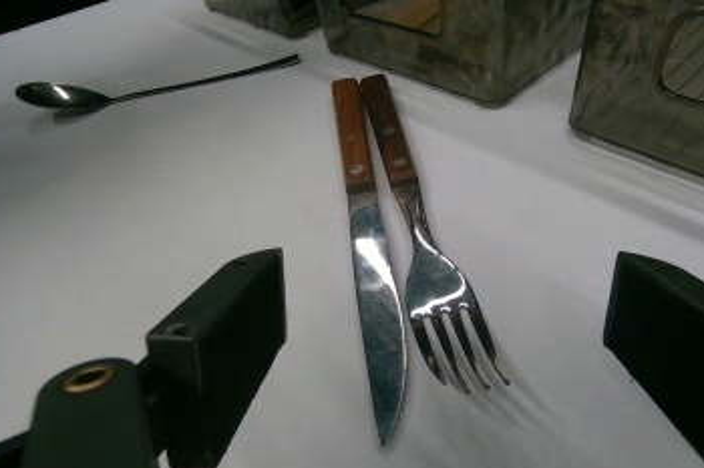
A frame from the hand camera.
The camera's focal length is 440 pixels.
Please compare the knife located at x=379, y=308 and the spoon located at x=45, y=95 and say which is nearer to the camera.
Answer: the knife
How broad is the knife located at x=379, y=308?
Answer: 1.4cm
